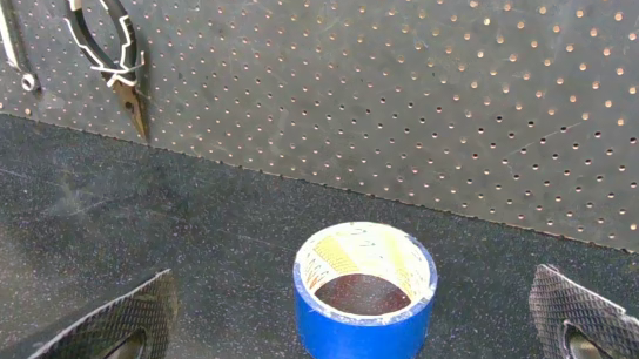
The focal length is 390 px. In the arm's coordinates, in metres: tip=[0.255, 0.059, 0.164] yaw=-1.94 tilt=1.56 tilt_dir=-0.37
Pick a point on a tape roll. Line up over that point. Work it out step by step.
Tape roll: pixel (365, 291)
Going straight down, the gripper lands: below the picture
Gap right in the picture ≈ 0.014 m
Gap up in the picture ≈ 0.134 m
Picture right, in the arm's axes = (cos(yaw), sin(yaw)) = (cos(-1.94), sin(-1.94)) = (-0.361, -0.933)
Picture up, in the arm's axes = (-sin(yaw), cos(yaw)) = (0.933, -0.361)
Move = gap right * picture right + gap up * picture up = 0.014 * (-0.361, -0.933) + 0.134 * (0.933, -0.361) = (0.120, -0.061) m
Target = tip + move = (0.255, 0.059) + (0.120, -0.061) = (0.375, -0.002) m
Length of the move = sqrt(0.120^2 + (-0.061)^2) = 0.135 m
Lined up to begin with (within 0.02 m)? 0.135 >= 0.02, so no
